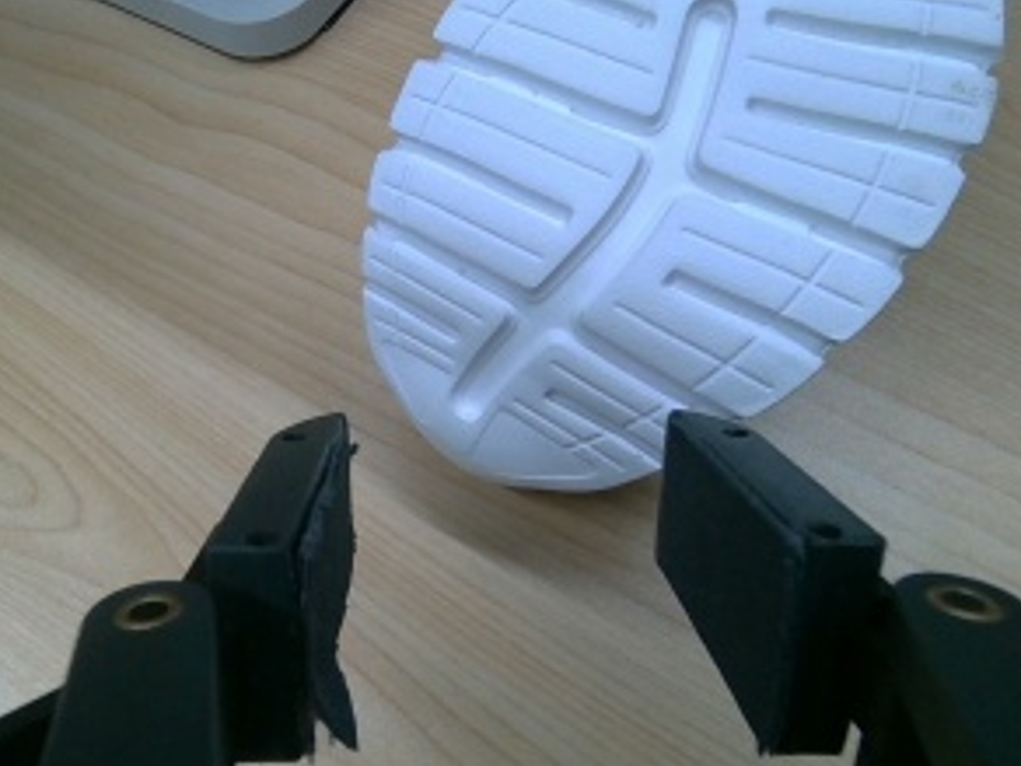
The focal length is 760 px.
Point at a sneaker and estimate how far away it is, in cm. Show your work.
Position in the image: (669, 176)
Edges: (365, 243), (924, 243)
Span in pixels = 924 - 365 = 559 px
Real span ≈ 9.9 cm
Depth = focal length * real span / span in pixels = 760 * 9.9 / 559 = 13.5 cm
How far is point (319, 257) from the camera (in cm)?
20.7
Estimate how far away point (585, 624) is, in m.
0.17
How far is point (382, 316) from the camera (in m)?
0.16
